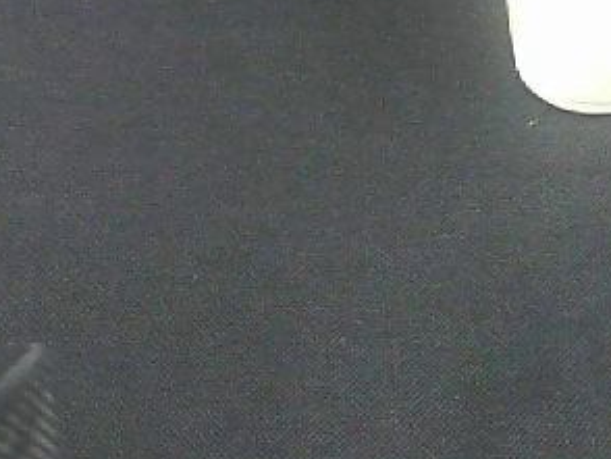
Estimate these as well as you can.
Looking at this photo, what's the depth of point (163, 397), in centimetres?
I'd say 39.7 centimetres.
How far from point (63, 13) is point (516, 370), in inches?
Somewhere around 11.3 inches.
